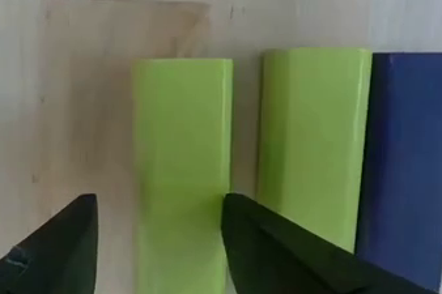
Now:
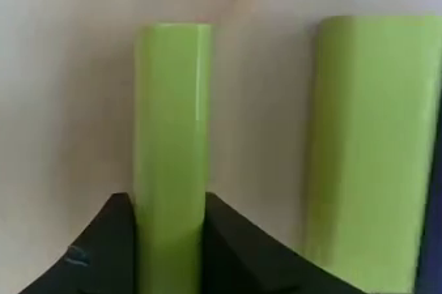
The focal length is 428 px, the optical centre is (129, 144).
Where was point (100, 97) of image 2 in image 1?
[67, 120]
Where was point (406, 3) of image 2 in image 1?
[340, 34]
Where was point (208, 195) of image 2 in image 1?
on the gripper
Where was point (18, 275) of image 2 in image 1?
out of view
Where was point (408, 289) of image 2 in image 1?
hidden
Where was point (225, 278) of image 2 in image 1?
on the gripper
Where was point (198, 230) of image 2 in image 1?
on the gripper
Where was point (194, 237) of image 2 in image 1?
on the gripper
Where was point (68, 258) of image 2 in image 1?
on the gripper
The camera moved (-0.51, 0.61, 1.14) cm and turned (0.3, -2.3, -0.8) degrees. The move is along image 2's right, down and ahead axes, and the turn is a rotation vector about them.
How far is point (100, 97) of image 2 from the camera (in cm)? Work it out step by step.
Match in image 1: (67, 120)
Lens distortion: small
Corrected for the turn = (67, 120) rotated by (-0.3, 2.3, 0.8) degrees = (85, 122)
Parallax in y = 122 - 97 = 25 px
Pixels from centre = 122 - 144 = -22 px
Depth = (focal length × move down - pixels from centre × move ahead) / parallax = (428 × 0.61 - (-22) × 1.14) / 25 = (261.08 - (-25.08)) / 25 = 286.16 / 25 = 11.4 cm
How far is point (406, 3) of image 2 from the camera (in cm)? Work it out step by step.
Match in image 1: (340, 34)
Lens distortion: small
Corrected for the turn = (340, 34) rotated by (-0.3, 2.3, 0.8) degrees = (363, 37)
Parallax in x = 363 - 406 = -43 px
Pixels from centre = 363 - 129 = 234 px
Depth = (focal length × move right - pixels from centre × move ahead) / parallax = (428 × (-0.51) - 234 × 1.14) / (-43) = (-218.28 - 266.76) / (-43) = -485.04 / (-43) = 11.3 cm
